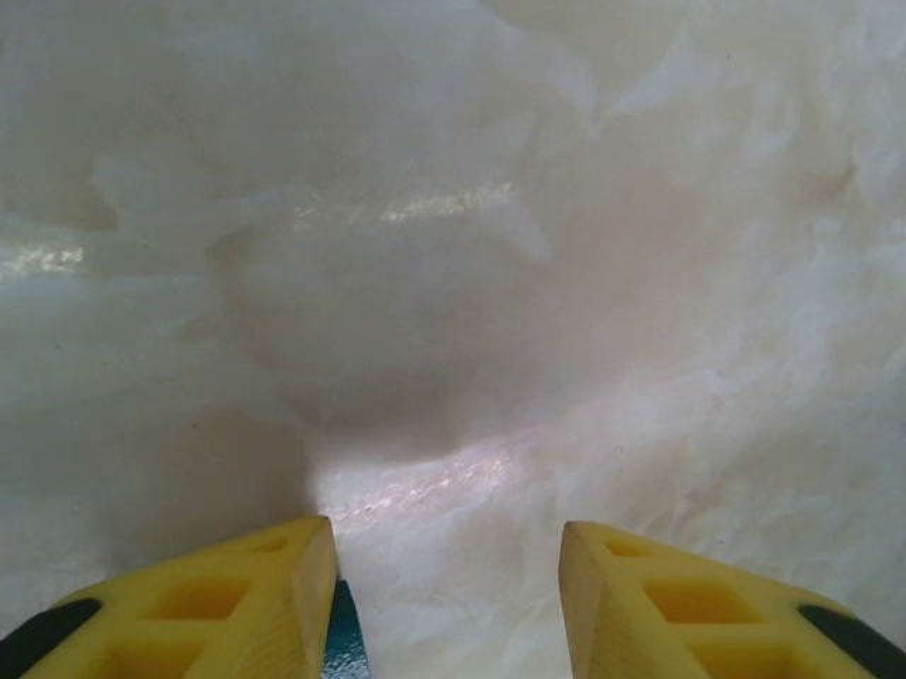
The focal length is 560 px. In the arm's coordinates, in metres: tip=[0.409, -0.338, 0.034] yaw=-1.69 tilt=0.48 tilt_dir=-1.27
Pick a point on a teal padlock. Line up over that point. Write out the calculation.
Teal padlock: pixel (341, 640)
Spot straight below the gripper: (414, 503)
Gap right in the picture ≈ -0.018 m
Gap up in the picture ≈ -0.016 m
Picture right, in the arm's axes = (cos(yaw), sin(yaw)) = (cos(-1.69), sin(-1.69)) = (-0.119, -0.993)
Picture up, in the arm's axes = (-sin(yaw), cos(yaw)) = (0.993, -0.119)
Move = gap right × picture right + gap up × picture up = -0.018 × (-0.119, -0.993) + (-0.016) × (0.993, -0.119) = (-0.014, 0.020) m
Goal = tip + move = (0.409, -0.338) + (-0.014, 0.020) = (0.395, -0.318) m
Length of the move = √((-0.014)² + 0.020²) = 0.024 m
Lined up already (within 0.02 m)? 0.024 ≥ 0.02, so no
